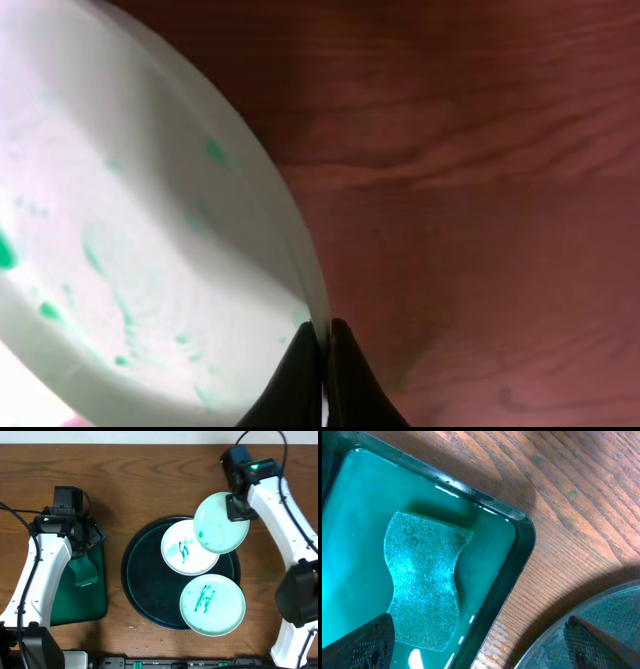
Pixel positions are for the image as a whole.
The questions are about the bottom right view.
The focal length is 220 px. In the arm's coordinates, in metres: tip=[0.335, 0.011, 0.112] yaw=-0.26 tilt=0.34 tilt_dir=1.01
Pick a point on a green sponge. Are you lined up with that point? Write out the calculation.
Green sponge: at (425, 586)
Spot straight below the gripper: (466, 568)
Offset right in the picture ≈ -0.036 m
Offset up in the picture ≈ -0.010 m
Picture right, in the arm's axes = (cos(yaw), sin(yaw)) = (cos(-0.26), sin(-0.26)) = (0.966, -0.257)
Picture up, in the arm's axes = (-sin(yaw), cos(yaw)) = (0.257, 0.966)
Move = offset right · picture right + offset up · picture up = -0.036 · (0.966, -0.257) + (-0.010) · (0.257, 0.966) = (-0.037, 0.000) m
Goal = tip + move = (0.335, 0.011) + (-0.037, 0.000) = (0.298, 0.011) m
Length of the move = √((-0.037)² + 0.000²) = 0.037 m
Lined up (within 0.02 m)? 0.037 ≥ 0.02, so no
